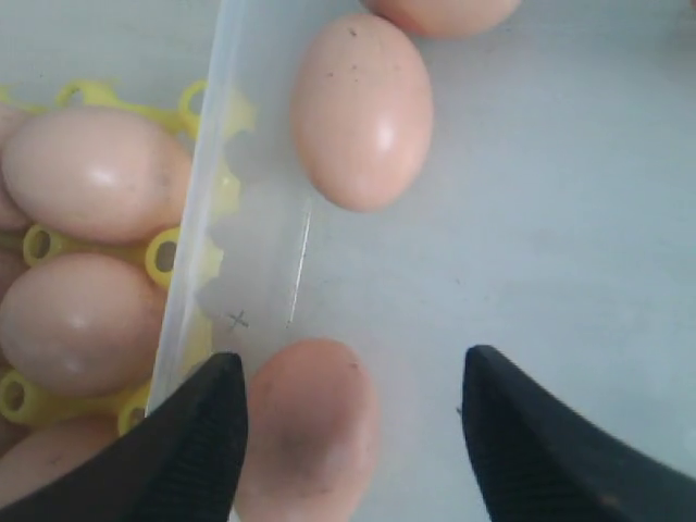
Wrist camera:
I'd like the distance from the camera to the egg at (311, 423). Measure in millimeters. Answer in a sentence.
The egg at (311, 423) lies at roughly 137 millimeters from the camera.
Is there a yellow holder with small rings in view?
Yes, on the left.
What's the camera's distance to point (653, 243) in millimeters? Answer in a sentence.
The z-distance from the camera to point (653, 243) is 154 millimeters.
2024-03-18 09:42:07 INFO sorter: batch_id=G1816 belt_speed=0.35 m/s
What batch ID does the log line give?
The log line gives the batch ID as G1816.
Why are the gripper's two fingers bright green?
They aren't green; they're black.
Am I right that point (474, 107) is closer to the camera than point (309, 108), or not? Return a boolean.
false
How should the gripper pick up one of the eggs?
Gently, with a light, even squeeze.
